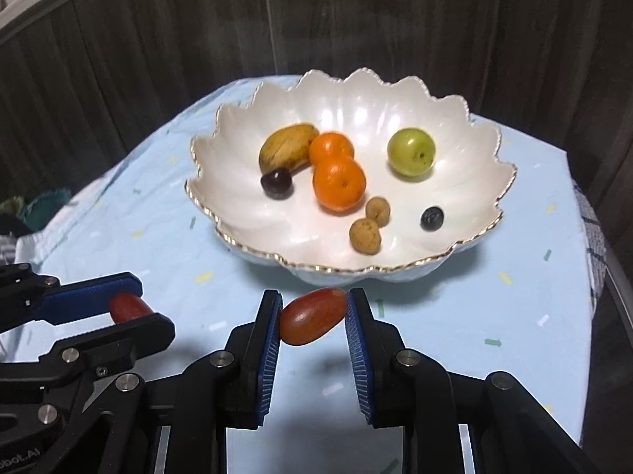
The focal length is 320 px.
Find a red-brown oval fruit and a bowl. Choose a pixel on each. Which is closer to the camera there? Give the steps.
Red-brown oval fruit: at (312, 314), depth ≈ 11.1 cm
Bowl: at (292, 233), depth ≈ 27.3 cm
Compare the depths: 11.1 < 27.3
Answer: red-brown oval fruit
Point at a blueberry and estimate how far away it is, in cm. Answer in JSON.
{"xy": [432, 219], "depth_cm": 25.2}
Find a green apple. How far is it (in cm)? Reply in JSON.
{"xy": [412, 149], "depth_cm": 28.3}
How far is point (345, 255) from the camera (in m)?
0.251
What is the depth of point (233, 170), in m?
0.307
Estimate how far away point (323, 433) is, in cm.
16.4
